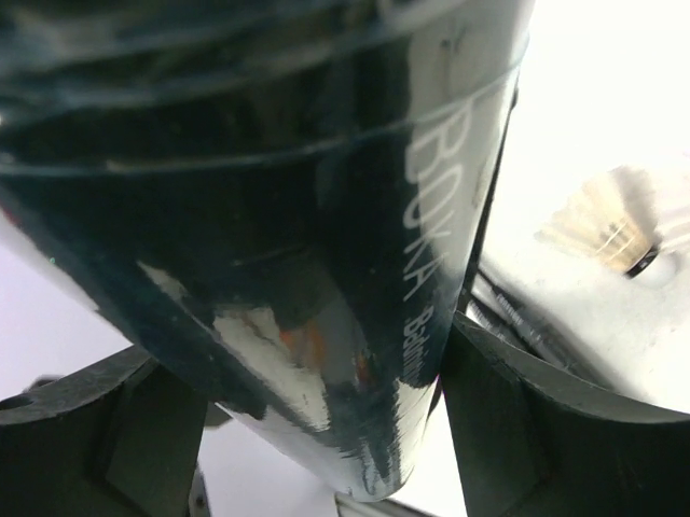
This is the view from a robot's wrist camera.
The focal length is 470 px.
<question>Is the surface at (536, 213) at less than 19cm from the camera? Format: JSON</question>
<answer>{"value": false}</answer>
